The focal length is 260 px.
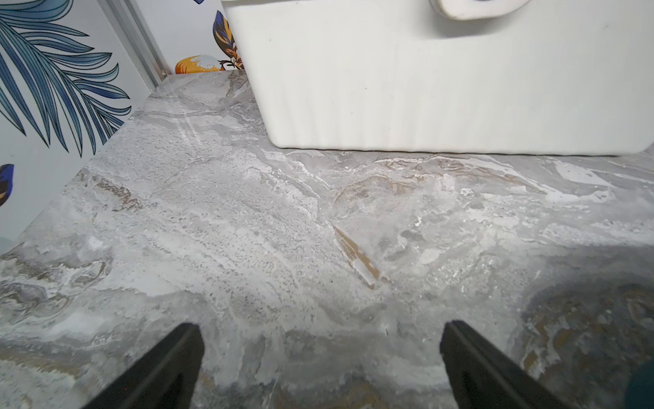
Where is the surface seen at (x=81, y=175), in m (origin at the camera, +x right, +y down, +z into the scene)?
(-0.262, -0.030, 0.274)

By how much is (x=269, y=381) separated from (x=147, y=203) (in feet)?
0.59

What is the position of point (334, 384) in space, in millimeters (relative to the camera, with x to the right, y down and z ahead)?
(3, 86, 141)

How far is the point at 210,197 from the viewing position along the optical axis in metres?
0.23

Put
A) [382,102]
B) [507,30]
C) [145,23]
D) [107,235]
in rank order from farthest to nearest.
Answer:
[145,23] > [107,235] > [382,102] > [507,30]

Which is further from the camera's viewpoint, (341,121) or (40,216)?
(40,216)

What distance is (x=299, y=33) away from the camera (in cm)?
16.6

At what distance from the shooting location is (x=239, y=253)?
0.19m

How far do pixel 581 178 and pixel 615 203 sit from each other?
2.5cm

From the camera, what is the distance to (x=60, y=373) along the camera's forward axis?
0.512 feet

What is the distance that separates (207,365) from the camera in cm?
15.2

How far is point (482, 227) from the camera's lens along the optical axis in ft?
0.62

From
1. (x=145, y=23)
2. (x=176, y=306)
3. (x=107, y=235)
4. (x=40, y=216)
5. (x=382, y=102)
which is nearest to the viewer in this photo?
(x=176, y=306)

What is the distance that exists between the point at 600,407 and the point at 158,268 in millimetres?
258

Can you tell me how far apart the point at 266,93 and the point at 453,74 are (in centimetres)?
13.7

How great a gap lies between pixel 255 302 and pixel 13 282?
0.19 meters

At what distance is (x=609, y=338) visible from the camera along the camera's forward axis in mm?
143

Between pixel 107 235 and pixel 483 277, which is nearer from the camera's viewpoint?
pixel 483 277

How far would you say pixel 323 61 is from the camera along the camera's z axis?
0.18 metres

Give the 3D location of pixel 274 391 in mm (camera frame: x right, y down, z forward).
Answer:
(-27, 90, 142)

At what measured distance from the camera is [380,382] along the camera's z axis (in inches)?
5.51

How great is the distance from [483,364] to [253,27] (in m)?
0.20

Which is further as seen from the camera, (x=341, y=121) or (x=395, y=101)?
(x=341, y=121)
